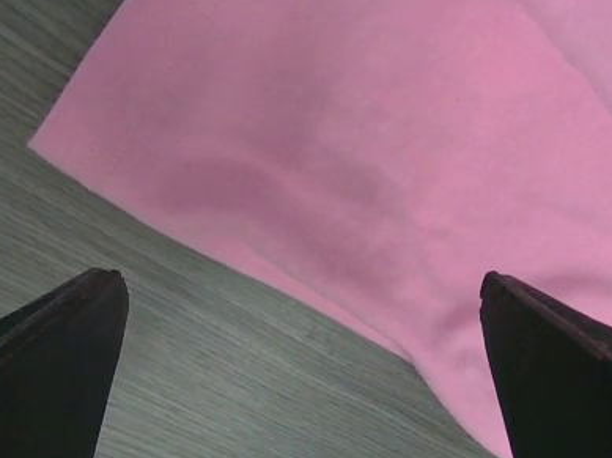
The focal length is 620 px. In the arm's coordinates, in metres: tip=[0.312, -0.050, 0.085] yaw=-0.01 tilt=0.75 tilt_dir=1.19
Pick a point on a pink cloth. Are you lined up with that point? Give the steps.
Pink cloth: pixel (414, 62)
Going straight down, the gripper lands at: (244, 236)
Offset right in the picture ≈ 0.063 m
Offset up in the picture ≈ 0.058 m
Picture right, in the arm's axes = (cos(yaw), sin(yaw)) = (cos(-0.01), sin(-0.01)) = (1.000, -0.010)
Picture up, in the arm's axes = (-sin(yaw), cos(yaw)) = (0.010, 1.000)
Move = offset right × picture right + offset up × picture up = 0.063 × (1.000, -0.010) + 0.058 × (0.010, 1.000) = (0.064, 0.057) m
Goal = tip + move = (0.312, -0.050) + (0.064, 0.057) = (0.376, 0.007) m
Length of the move = √(0.064² + 0.057²) = 0.086 m
Lined up (within 0.02 m)? 0.086 ≥ 0.02, so no
